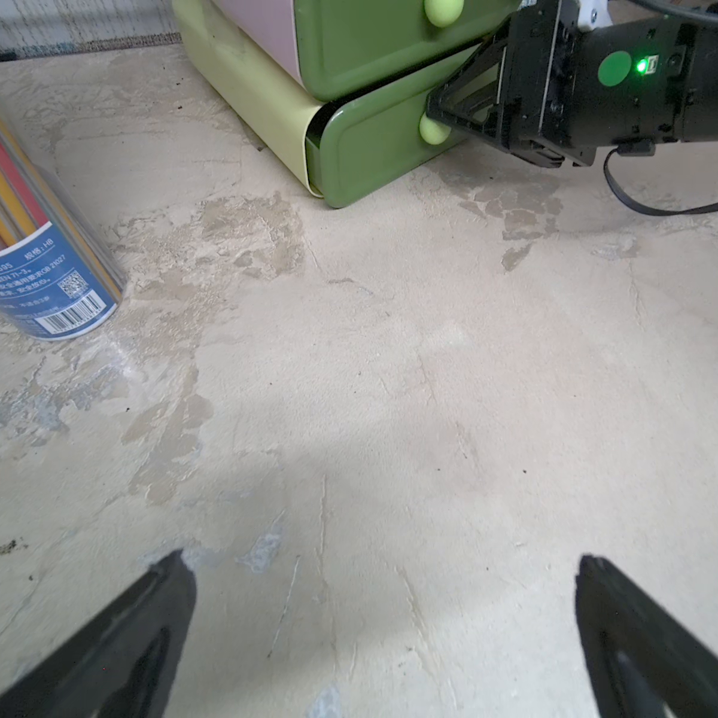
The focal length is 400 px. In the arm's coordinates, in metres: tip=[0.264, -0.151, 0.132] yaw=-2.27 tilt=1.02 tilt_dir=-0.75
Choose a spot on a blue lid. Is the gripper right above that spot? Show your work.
Blue lid: pixel (39, 285)
Where the gripper would land: (369, 595)
Gap right in the picture ≈ -0.177 m
Gap up in the picture ≈ 0.130 m
Picture right, in the arm's axes = (cos(yaw), sin(yaw)) = (cos(-2.27), sin(-2.27)) = (-0.644, -0.765)
Picture up, in the arm's axes = (-sin(yaw), cos(yaw)) = (0.765, -0.644)
Move = gap right × picture right + gap up × picture up = -0.177 × (-0.644, -0.765) + 0.130 × (0.765, -0.644) = (0.213, 0.052) m
Goal = tip + move = (0.264, -0.151) + (0.213, 0.052) = (0.477, -0.099) m
Length of the move = √(0.213² + 0.052²) = 0.219 m
Lined up (within 0.02 m)? 0.219 ≥ 0.02, so no
